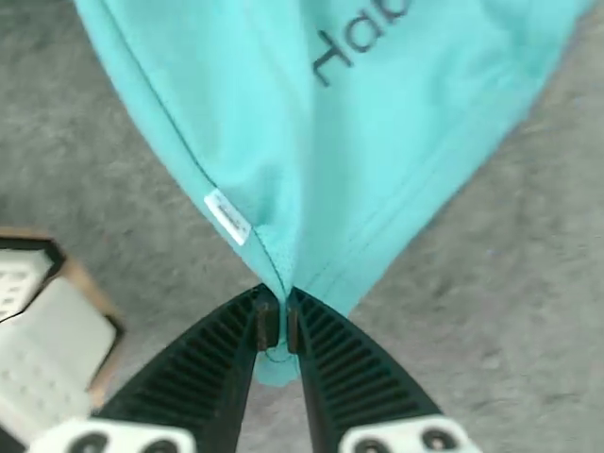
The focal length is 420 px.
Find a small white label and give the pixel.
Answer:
(228, 217)

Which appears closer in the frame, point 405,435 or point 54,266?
point 405,435

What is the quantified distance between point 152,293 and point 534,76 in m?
0.234

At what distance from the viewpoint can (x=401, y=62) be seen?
201mm

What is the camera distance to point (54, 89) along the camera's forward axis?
19.8 centimetres

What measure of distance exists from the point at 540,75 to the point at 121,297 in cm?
25.3

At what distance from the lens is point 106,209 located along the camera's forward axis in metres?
0.222

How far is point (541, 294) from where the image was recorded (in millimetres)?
278

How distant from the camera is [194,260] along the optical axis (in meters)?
0.239

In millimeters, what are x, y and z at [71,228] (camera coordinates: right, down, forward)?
(-125, 1, 223)

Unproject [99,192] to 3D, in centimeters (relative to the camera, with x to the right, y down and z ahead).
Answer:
(-10.8, -1.7, 21.8)

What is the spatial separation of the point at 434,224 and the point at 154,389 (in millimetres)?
197

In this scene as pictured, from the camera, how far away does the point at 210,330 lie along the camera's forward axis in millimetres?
105

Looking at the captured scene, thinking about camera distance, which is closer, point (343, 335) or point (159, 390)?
point (159, 390)

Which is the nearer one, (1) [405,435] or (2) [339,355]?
(1) [405,435]

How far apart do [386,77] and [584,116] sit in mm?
121

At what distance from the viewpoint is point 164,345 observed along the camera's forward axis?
0.258 meters

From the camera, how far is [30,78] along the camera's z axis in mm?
195
